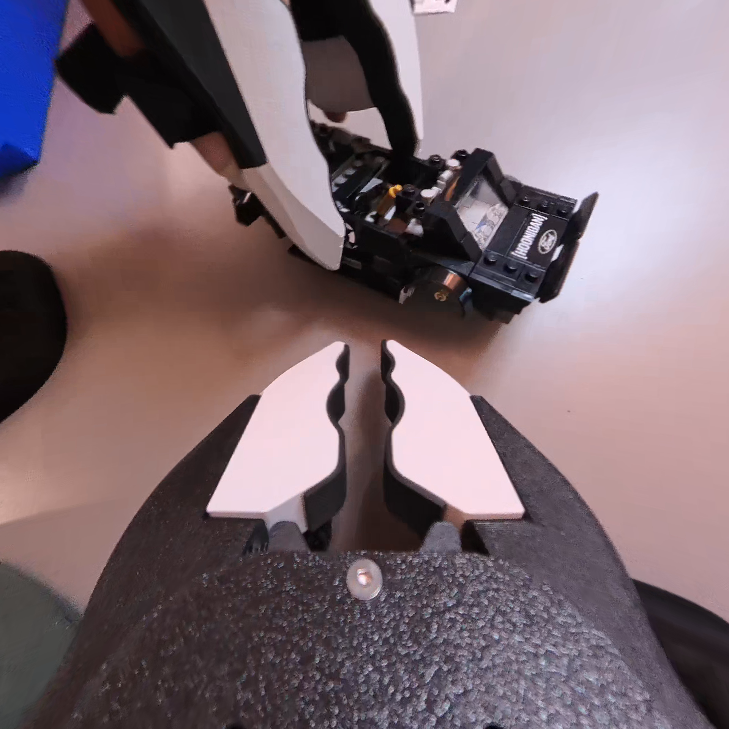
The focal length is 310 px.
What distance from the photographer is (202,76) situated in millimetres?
77

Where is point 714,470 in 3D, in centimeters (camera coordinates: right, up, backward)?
(13.9, -4.2, -12.1)

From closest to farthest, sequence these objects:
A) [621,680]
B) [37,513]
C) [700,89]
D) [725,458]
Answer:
1. [621,680]
2. [725,458]
3. [700,89]
4. [37,513]

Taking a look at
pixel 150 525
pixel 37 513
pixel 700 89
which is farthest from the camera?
pixel 37 513

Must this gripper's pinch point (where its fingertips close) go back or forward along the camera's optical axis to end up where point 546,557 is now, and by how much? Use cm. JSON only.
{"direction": "back", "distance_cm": 8.9}

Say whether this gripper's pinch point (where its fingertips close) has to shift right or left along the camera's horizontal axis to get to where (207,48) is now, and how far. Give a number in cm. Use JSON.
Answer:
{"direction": "left", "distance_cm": 3.9}

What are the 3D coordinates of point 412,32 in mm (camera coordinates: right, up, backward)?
(19, 134, -124)

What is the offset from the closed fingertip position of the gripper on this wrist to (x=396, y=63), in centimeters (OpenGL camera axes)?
(1.3, 11.2, 2.2)

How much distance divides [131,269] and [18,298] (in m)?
0.080

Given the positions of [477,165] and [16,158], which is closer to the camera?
[477,165]

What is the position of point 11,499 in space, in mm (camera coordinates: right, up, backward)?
(-235, -90, -204)

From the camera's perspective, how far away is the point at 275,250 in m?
0.194

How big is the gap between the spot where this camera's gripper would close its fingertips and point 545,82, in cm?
18.4

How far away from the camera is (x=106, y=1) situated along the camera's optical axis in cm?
7.3

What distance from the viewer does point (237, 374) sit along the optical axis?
0.597 feet

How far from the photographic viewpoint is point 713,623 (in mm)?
105

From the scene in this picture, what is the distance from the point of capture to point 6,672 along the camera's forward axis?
13.7 centimetres

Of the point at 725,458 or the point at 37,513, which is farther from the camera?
the point at 37,513

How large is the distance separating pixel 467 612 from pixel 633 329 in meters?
0.150

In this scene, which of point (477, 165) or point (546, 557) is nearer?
point (546, 557)

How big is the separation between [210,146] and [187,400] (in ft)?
0.457

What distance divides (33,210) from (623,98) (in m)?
0.430

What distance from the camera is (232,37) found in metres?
0.079

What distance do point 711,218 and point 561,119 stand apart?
88 millimetres

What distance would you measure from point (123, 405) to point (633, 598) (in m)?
0.248

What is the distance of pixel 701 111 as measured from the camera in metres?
0.149

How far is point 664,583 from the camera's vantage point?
11.8 cm
